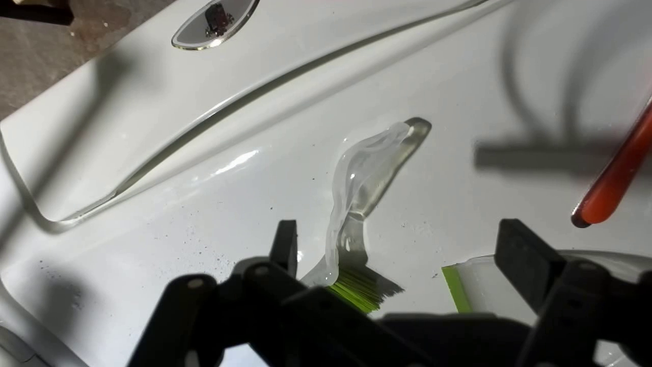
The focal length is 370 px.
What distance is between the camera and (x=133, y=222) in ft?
1.20

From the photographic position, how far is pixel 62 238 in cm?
39.1

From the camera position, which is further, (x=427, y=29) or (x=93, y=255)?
(x=93, y=255)

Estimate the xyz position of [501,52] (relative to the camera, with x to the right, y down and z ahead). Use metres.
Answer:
(0.121, -0.093, 0.261)

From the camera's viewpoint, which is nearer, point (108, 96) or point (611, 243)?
point (611, 243)

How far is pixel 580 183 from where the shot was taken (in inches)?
11.67

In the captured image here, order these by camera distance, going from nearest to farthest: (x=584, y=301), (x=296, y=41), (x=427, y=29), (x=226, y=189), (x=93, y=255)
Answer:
(x=584, y=301)
(x=427, y=29)
(x=296, y=41)
(x=226, y=189)
(x=93, y=255)

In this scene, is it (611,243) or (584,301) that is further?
(611,243)

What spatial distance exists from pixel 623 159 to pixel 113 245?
0.46m

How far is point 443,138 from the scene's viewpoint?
0.29m

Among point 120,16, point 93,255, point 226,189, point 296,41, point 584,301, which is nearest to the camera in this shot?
point 584,301

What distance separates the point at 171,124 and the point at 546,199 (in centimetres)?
33.0

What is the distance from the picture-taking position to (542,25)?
25.2 centimetres

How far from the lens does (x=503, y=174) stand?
0.982 ft

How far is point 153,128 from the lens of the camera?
34.9 cm

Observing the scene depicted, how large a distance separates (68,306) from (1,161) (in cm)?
17.9

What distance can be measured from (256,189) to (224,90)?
0.296 ft

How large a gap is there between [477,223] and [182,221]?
0.27 m

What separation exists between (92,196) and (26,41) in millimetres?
1250

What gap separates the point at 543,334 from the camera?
7.9 cm

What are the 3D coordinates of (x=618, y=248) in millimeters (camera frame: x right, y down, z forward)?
(246, 53, 318)

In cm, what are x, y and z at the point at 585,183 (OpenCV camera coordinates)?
(20.3, -0.2, 29.6)

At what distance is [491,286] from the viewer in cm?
34.5
